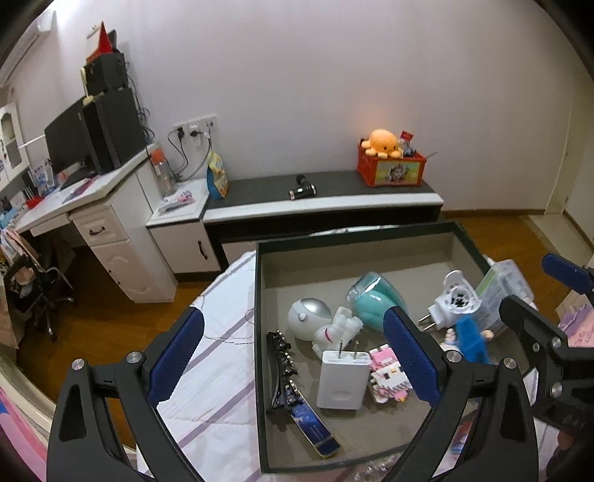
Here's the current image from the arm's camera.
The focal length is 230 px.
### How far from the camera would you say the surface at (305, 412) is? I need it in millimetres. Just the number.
154

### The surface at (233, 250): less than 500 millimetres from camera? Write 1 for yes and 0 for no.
0

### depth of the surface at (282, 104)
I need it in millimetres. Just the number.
965

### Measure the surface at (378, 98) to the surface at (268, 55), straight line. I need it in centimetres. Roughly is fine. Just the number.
59

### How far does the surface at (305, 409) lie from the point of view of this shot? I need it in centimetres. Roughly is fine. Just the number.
16

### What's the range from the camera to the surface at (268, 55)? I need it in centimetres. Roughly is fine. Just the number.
78

